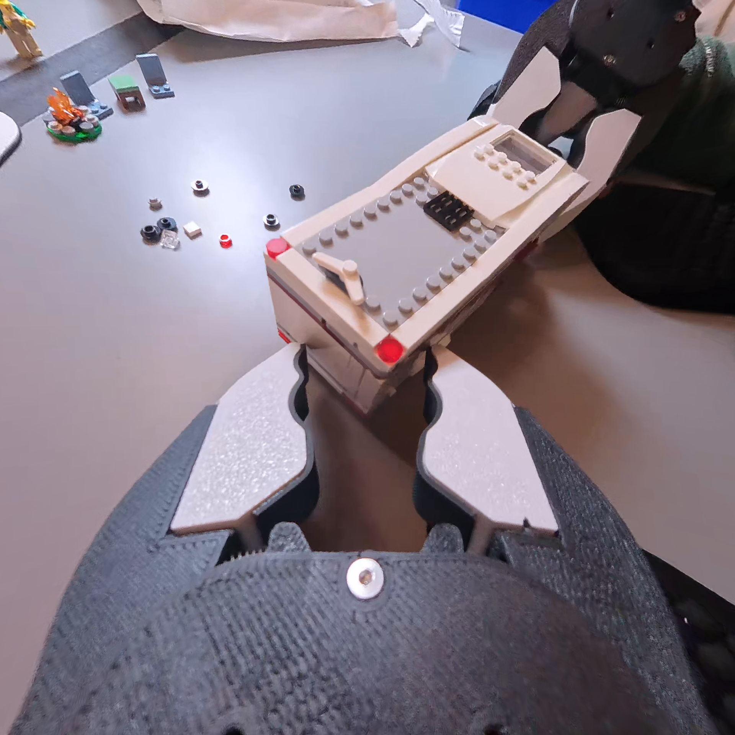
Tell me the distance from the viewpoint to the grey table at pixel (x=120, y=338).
16.3 cm.
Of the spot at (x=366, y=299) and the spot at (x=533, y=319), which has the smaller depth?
The spot at (x=366, y=299).
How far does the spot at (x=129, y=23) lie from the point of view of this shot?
29.3 cm.
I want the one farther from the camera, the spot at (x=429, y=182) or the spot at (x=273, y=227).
The spot at (x=273, y=227).
